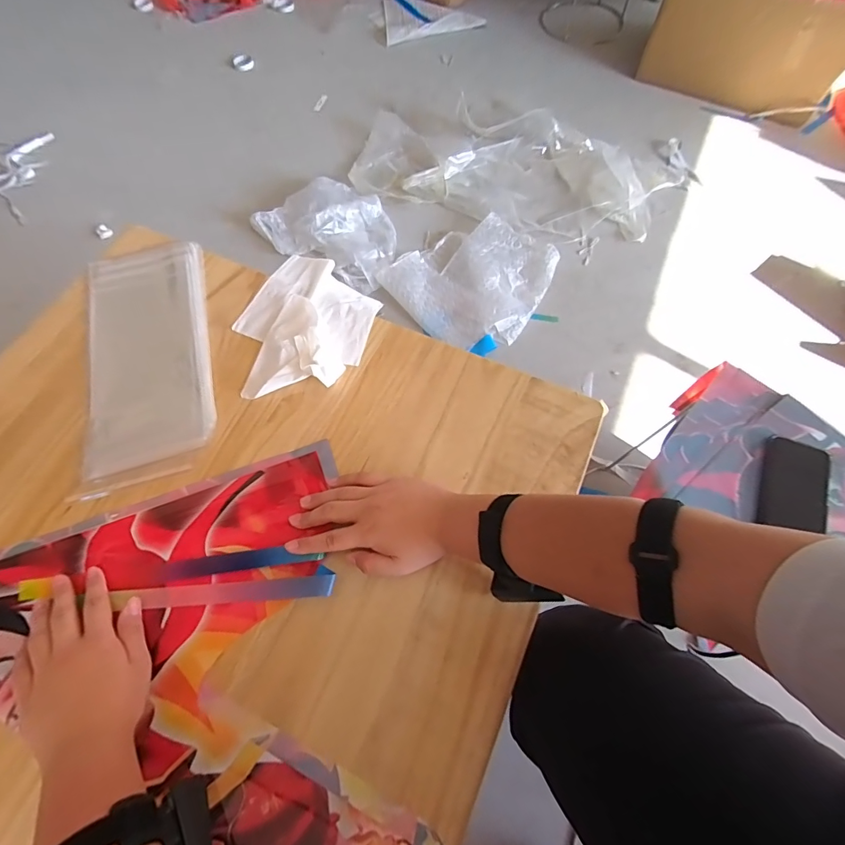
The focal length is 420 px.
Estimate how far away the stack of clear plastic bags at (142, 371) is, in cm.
56.3
